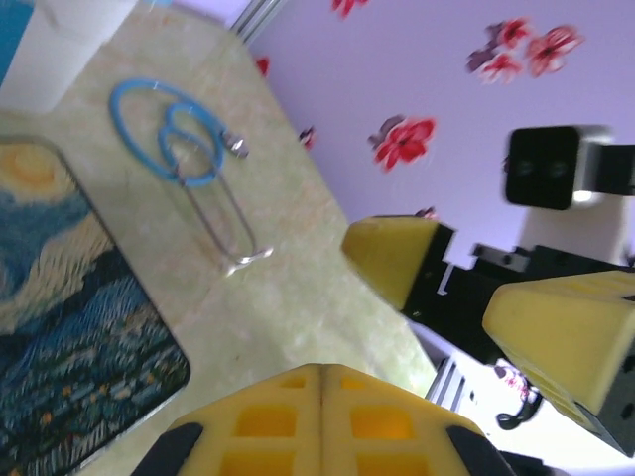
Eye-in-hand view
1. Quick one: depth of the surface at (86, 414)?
Roughly 186 millimetres
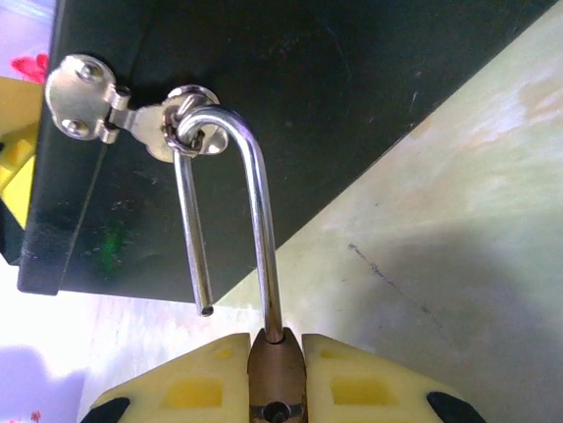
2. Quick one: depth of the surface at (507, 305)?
Roughly 75 millimetres
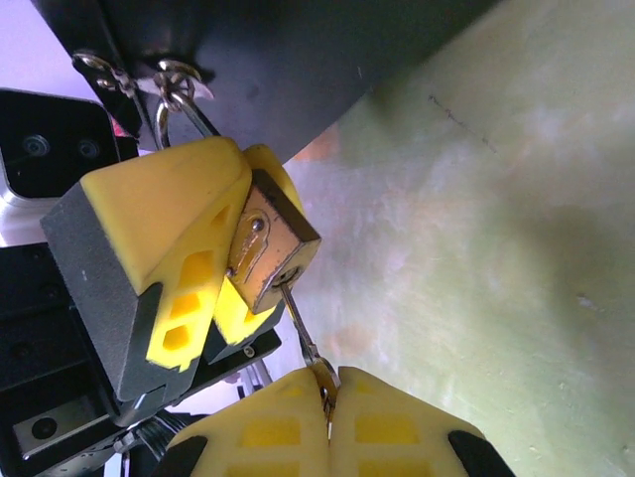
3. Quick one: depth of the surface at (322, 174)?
Roughly 236 millimetres
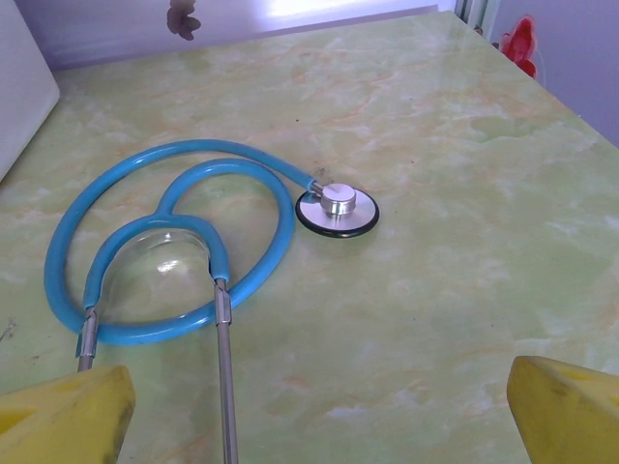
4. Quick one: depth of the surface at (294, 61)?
Roughly 345 millimetres
